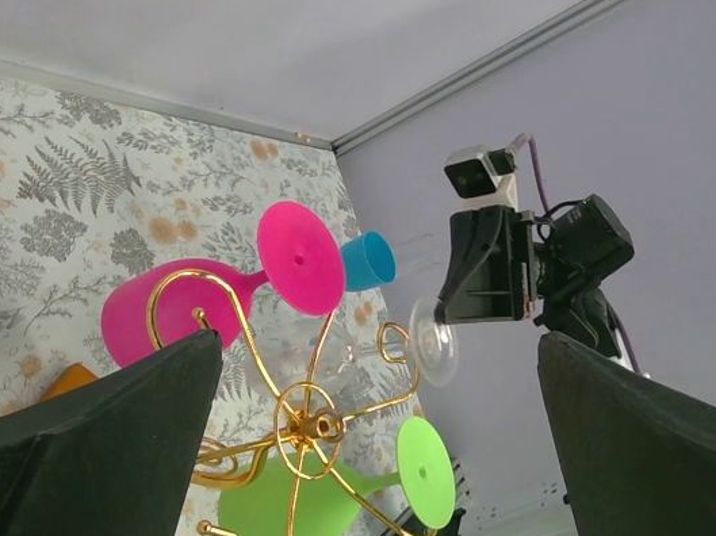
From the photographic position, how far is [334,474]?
0.329 meters

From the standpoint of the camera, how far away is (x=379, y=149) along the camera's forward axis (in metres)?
1.166

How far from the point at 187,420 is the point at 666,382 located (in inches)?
39.00

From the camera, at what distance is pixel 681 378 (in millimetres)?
890

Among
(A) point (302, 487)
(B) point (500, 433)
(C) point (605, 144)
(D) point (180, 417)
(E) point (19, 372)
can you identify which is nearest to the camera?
(D) point (180, 417)

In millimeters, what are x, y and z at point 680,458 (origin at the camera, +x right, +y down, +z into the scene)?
(48, 28, 74)

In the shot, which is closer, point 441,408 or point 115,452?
point 115,452

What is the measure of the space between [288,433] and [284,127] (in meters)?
0.819

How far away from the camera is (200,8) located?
24.91 inches

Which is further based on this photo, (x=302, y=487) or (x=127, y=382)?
(x=302, y=487)

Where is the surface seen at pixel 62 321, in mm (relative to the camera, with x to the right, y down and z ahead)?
(-301, 55, 554)

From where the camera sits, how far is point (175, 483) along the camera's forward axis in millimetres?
120

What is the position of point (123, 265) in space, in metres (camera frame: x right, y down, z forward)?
(-0.275, -0.002, 0.636)

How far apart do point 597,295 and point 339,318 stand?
0.512 m

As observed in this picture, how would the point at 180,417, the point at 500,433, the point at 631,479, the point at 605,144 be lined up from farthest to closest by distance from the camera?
the point at 500,433 → the point at 605,144 → the point at 180,417 → the point at 631,479

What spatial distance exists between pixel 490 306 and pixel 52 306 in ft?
1.435

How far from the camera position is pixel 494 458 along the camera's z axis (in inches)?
42.75

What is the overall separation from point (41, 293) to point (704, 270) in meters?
0.964

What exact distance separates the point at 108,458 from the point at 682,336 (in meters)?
1.005

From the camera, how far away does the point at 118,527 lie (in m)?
0.095

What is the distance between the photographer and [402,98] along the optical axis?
1.082m

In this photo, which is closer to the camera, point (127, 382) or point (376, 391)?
point (127, 382)

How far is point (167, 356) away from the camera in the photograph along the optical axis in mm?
119
